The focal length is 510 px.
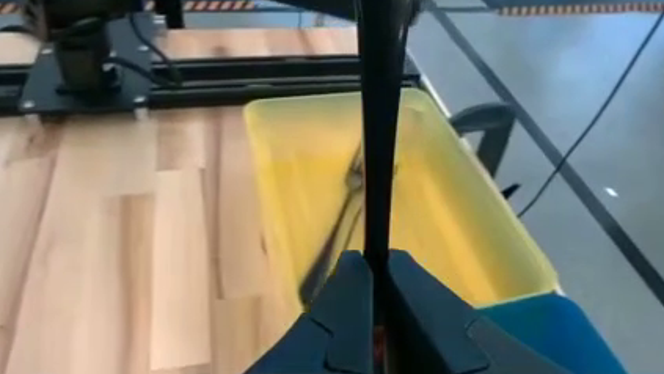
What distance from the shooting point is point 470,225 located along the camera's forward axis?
459 mm

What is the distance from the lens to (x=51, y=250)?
1.343 feet

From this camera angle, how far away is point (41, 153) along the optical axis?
0.490 meters

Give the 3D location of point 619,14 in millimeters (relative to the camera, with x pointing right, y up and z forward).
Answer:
(1657, 991, 2889)

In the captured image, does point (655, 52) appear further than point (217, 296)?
Yes

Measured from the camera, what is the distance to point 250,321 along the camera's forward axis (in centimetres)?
38.1

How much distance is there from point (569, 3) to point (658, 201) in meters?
1.611

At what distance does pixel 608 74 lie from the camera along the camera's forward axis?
237.7cm

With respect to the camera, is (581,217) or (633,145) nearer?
(581,217)

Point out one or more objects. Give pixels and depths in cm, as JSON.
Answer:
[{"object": "yellow bin", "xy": [462, 234], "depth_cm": 45.9}, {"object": "dark fork", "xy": [371, 87], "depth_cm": 8.8}]

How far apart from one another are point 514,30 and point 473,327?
9.304ft

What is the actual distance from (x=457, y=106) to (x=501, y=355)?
2099mm

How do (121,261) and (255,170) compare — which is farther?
(255,170)

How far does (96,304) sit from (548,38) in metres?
2.704

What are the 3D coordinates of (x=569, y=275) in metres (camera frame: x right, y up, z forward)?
(0.699, -0.262, 1.490)

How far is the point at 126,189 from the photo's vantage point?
467 mm

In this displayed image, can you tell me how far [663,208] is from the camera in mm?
1732

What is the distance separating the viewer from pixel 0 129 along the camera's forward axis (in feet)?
1.667
